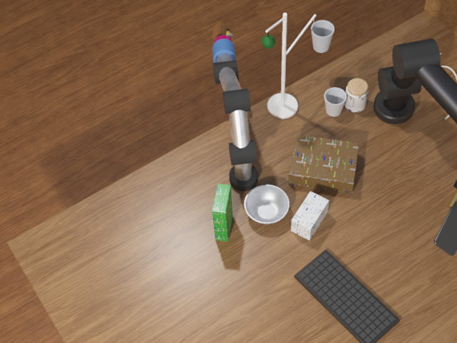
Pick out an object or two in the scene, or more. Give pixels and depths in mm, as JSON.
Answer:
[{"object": "phone", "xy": [448, 233], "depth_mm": 2261}, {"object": "bowl", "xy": [266, 204], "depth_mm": 2529}]

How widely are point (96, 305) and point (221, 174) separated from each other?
0.58 metres

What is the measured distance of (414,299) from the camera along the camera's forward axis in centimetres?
233.9

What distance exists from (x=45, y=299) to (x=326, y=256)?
844 mm

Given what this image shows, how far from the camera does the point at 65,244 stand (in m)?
2.48

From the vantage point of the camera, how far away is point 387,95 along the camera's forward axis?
2.57 m

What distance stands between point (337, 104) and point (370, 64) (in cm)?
28.3

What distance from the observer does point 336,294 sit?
7.673 ft

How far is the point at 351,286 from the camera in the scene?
2350 millimetres

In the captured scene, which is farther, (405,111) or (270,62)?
(270,62)

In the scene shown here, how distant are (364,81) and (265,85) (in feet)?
3.50

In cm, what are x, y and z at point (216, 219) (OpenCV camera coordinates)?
(-3.7, 14.1, 236.3)

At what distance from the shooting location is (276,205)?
2.52m

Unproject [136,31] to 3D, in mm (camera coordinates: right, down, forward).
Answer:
(-447, -678, 3900)

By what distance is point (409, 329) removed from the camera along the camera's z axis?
2.29 meters

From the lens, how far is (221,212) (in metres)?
2.32

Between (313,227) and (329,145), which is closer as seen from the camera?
(313,227)

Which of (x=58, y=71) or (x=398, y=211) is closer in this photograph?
(x=398, y=211)
